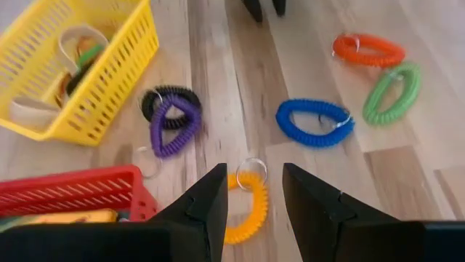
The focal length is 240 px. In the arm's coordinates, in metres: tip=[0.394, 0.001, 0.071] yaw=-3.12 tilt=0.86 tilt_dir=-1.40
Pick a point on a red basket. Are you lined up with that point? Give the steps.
Red basket: pixel (91, 189)
Where the gripper would land if lowered straight down: (268, 203)
Offset right in the picture: about -0.114 m
Offset up in the picture: about 0.003 m
Picture right, in the arm's axes = (cos(yaw), sin(yaw)) = (cos(-3.12), sin(-3.12)) = (-1.000, -0.022)
Picture up, in the arm's axes = (-sin(yaw), cos(yaw)) = (0.022, -1.000)
Move = offset right * picture right + offset up * picture up = -0.114 * (-1.000, -0.022) + 0.003 * (0.022, -1.000) = (0.114, 0.000) m
New position = tip + move = (0.394, 0.001) + (0.114, 0.000) = (0.508, 0.001) m
Length of the move = sqrt(0.114^2 + 0.000^2) = 0.114 m
Lined up (within 0.02 m)? 0.114 >= 0.02, so no
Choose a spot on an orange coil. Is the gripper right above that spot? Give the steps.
Orange coil: pixel (389, 55)
Where the gripper would land if lowered straight down: (268, 203)
Offset right in the picture: about 0.113 m
Offset up in the picture: about 0.120 m
Picture right, in the arm's axes = (cos(yaw), sin(yaw)) = (cos(-3.12), sin(-3.12)) = (-1.000, -0.022)
Picture up, in the arm's axes = (-sin(yaw), cos(yaw)) = (0.022, -1.000)
Move = offset right * picture right + offset up * picture up = 0.113 * (-1.000, -0.022) + 0.120 * (0.022, -1.000) = (-0.110, -0.122) m
New position = tip + move = (0.394, 0.001) + (-0.110, -0.122) = (0.284, -0.121) m
Length of the move = sqrt((-0.110)^2 + (-0.122)^2) = 0.164 m
Lined up (within 0.02 m)? 0.164 >= 0.02, so no
